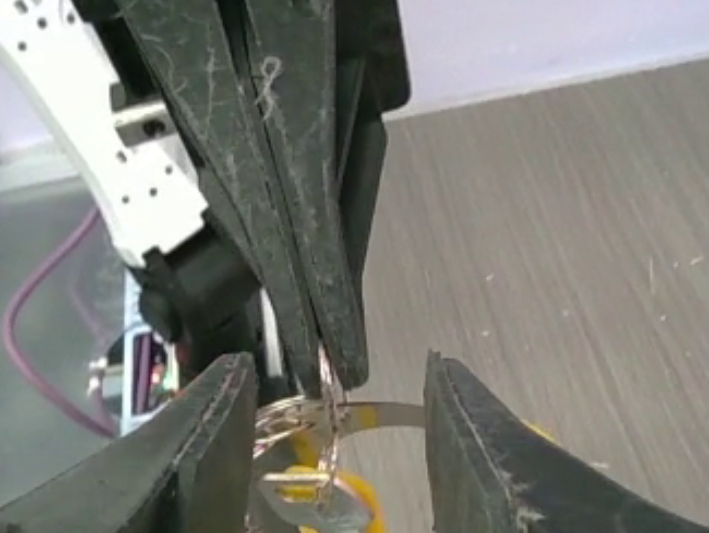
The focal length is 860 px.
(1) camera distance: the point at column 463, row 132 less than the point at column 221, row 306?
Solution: no
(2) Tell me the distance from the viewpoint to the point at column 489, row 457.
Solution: approx. 9.5 centimeters
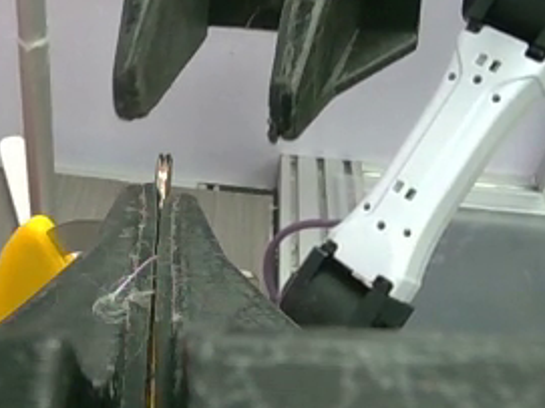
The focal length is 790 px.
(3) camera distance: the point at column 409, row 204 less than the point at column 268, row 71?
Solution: yes
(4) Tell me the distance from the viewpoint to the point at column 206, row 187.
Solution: approx. 88.3 centimeters
